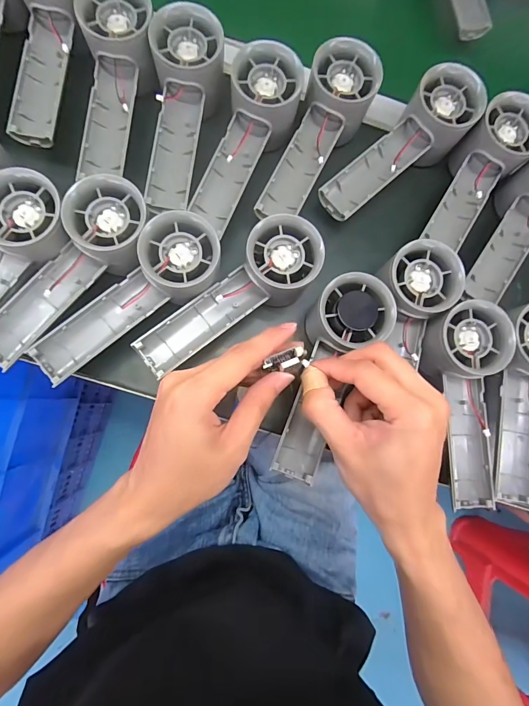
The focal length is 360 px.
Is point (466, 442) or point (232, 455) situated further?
point (466, 442)

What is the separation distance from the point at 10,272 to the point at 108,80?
179 millimetres

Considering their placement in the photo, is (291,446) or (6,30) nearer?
(291,446)

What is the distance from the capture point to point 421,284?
284 millimetres

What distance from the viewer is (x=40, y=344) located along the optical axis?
0.26m

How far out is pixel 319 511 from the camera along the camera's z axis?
412mm

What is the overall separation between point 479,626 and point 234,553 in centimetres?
21.9

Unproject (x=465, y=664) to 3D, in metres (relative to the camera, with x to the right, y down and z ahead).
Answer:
(0.141, 0.219, 0.251)

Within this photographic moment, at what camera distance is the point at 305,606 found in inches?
14.35

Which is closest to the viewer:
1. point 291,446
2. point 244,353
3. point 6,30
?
point 244,353

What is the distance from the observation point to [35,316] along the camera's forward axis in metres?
0.27

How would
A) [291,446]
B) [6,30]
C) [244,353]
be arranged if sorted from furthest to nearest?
[6,30]
[291,446]
[244,353]

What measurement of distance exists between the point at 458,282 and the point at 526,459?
15.4cm

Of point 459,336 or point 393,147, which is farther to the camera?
point 393,147

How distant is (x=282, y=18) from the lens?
1.514 ft

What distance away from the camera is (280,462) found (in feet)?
0.88

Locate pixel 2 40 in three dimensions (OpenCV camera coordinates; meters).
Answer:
(-0.218, -0.260, 0.298)

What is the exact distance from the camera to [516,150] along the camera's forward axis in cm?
30.5

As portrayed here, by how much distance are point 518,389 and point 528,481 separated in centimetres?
7.3

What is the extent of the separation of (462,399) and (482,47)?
76.3 cm

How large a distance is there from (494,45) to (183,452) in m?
0.91

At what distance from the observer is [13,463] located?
0.52 metres

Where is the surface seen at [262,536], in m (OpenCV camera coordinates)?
(-0.003, 0.208, 0.408)
